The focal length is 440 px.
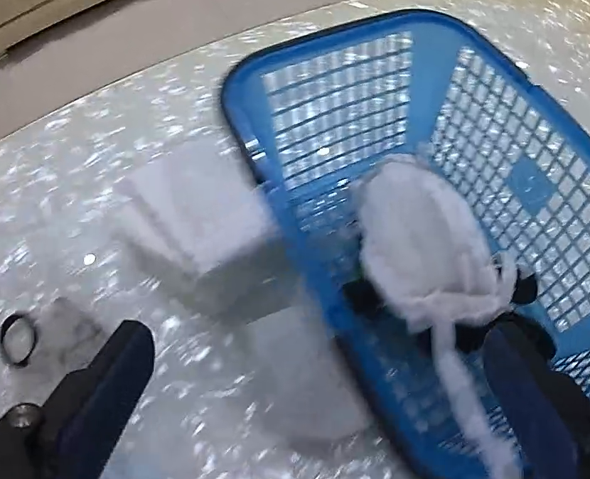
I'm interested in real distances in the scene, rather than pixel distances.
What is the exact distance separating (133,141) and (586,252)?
15.59 inches

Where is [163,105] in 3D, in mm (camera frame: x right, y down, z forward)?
(-138, -136, 421)

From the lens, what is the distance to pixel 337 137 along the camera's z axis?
0.314 meters

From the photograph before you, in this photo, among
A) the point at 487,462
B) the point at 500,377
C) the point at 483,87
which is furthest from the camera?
the point at 483,87

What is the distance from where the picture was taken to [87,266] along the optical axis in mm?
338

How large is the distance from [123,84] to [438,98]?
0.341 meters

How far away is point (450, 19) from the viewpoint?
0.253 metres

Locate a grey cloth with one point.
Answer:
(64, 337)

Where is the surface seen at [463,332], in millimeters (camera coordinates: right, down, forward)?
(90, 51, 218)

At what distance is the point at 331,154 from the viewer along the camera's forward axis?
326 millimetres

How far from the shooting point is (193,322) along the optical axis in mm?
310

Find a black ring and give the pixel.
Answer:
(19,339)

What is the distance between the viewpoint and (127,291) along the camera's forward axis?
32.6 centimetres

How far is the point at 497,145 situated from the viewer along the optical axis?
269 mm

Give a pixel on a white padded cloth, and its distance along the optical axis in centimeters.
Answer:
(423, 252), 23.3 centimeters

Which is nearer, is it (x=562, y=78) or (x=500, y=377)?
(x=500, y=377)

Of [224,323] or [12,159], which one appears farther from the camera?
[12,159]

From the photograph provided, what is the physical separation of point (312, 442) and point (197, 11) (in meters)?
1.339

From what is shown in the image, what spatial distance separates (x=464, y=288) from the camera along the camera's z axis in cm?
21.9

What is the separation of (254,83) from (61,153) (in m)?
0.270
